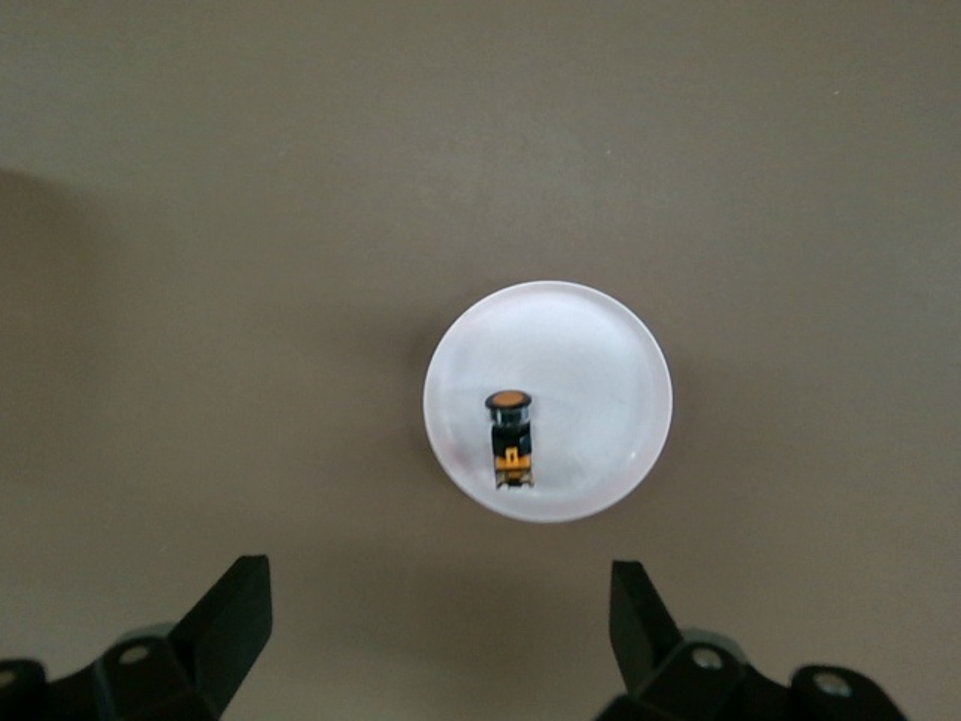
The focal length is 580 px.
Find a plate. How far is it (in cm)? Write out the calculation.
Pixel: (559, 341)
Edges: (424, 401), (671, 401)
Apparent span = 671 − 424 = 247 px
True span ≈ 18.2 cm
Depth = focal length × true span ÷ apparent span = 580 × 18.2 ÷ 247 = 42.7 cm
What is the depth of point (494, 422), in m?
0.429
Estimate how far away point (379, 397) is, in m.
0.455
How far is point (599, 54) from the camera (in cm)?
40.1
